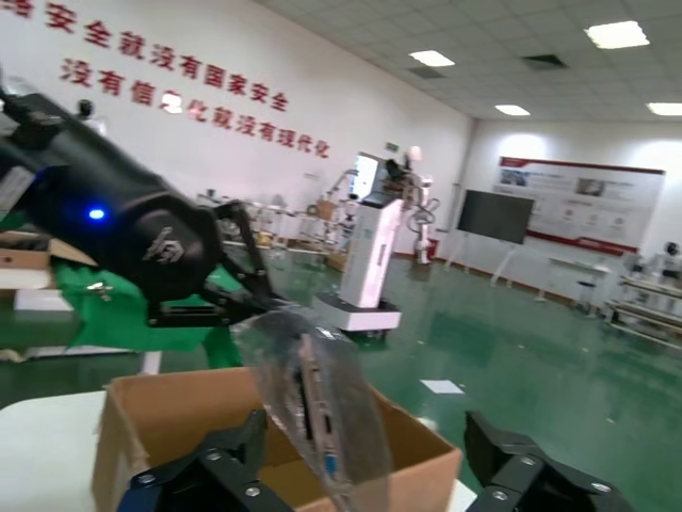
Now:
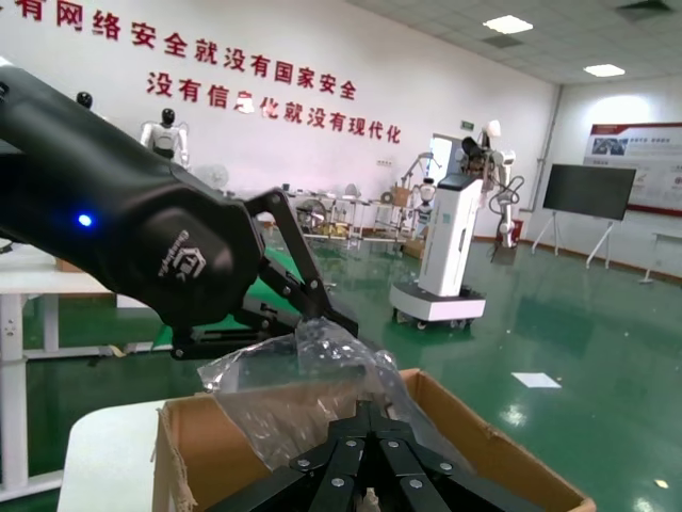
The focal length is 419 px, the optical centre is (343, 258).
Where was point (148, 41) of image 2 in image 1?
[66, 25]
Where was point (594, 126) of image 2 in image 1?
[502, 158]
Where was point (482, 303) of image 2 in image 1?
[397, 315]
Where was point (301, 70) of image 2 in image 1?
[232, 77]
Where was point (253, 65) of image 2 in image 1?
[182, 65]
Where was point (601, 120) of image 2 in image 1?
[508, 153]
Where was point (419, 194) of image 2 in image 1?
[343, 209]
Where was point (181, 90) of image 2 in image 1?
[101, 81]
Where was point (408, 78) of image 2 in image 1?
[339, 97]
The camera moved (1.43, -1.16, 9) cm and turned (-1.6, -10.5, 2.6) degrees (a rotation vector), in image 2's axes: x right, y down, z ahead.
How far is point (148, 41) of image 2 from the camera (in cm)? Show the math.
In image 1: (66, 25)
Lens distortion: small
With the camera's turn undone = (66, 25) rotated by (1.6, 10.5, -2.6) degrees = (153, 43)
Shift in x = 153 - 148 = 5 px, too small to triangulate
Depth by eye ≈ 533.2 cm
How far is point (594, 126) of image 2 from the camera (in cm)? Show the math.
In image 1: (502, 158)
Lens distortion: small
With the camera's turn undone = (502, 158) rotated by (1.6, 10.5, -2.6) degrees = (594, 126)
Shift in x = 594 - 594 = 0 px, too small to triangulate
Depth by eye ≈ 760.0 cm
